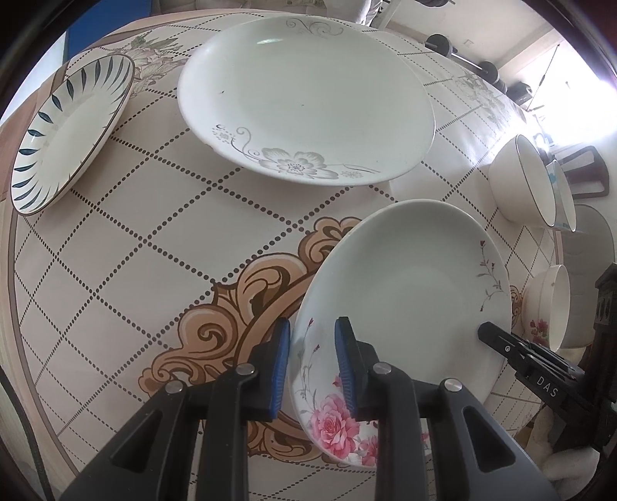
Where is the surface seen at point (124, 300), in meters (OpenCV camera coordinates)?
(-0.131, 0.027, 0.127)

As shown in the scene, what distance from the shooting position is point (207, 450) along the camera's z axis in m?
0.042

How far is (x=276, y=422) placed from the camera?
0.143 m

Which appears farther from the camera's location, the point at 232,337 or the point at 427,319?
the point at 427,319

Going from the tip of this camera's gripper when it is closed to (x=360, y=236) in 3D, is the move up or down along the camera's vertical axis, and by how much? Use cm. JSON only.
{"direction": "up", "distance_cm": 5.0}

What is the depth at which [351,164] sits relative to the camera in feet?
0.514

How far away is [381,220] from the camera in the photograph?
0.449 feet

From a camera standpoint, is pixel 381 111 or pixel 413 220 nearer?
pixel 413 220

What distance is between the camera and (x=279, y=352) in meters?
0.091

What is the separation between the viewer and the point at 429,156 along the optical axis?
19.0cm

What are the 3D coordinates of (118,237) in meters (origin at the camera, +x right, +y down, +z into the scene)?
(-0.139, -0.018, 0.129)

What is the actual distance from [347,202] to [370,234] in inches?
1.55

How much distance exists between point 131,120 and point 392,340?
281mm

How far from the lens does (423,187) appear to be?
184 mm

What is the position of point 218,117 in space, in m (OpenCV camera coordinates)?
(-0.066, -0.104, 0.137)

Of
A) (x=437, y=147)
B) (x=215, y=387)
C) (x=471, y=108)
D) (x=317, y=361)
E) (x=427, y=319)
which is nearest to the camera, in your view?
(x=215, y=387)

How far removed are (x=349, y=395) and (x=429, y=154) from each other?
0.710 feet

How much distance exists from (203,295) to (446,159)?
0.249 meters

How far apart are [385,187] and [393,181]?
1.1 cm

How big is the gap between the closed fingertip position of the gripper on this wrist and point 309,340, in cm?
1.0

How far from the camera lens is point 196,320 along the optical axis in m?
0.138

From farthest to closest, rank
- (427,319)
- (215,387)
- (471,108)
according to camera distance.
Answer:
(471,108)
(427,319)
(215,387)

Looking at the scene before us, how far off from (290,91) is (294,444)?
29.1 centimetres

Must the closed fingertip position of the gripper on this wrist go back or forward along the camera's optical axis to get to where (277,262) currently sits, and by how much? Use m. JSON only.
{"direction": "forward", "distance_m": 0.022}

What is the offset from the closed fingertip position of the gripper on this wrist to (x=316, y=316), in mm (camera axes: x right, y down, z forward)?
(4, -3, 3)

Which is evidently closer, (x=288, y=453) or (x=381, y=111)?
(x=288, y=453)

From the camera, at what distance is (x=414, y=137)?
158 mm
